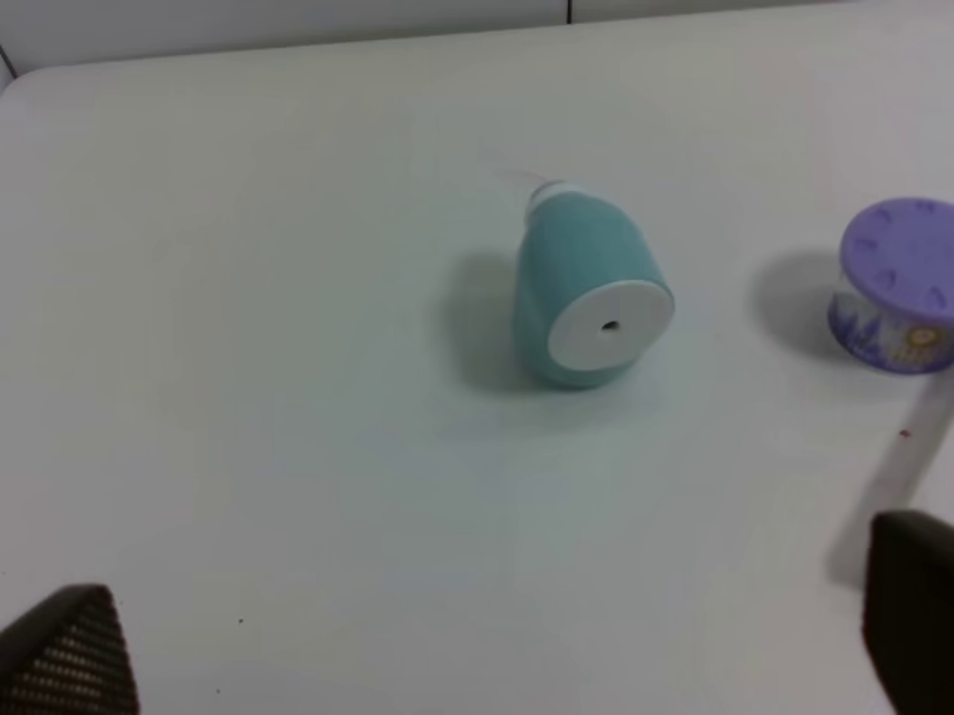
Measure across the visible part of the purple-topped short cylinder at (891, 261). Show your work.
True size ≈ 8.2 cm
Opposite edges: (891, 200), (891, 371)
Size in the image = 371 - 200 = 171 px
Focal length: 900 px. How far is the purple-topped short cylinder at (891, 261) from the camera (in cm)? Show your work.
Distance = focal length * true size / size in the image = 900 * 8.2 / 171 = 43.2 cm
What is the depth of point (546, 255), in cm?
40.8
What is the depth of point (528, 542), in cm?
40.0
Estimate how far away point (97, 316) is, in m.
0.507
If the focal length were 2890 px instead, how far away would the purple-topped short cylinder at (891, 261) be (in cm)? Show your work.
Distance = focal length * true size / size in the image = 2890 * 8.2 / 171 = 138.6 cm
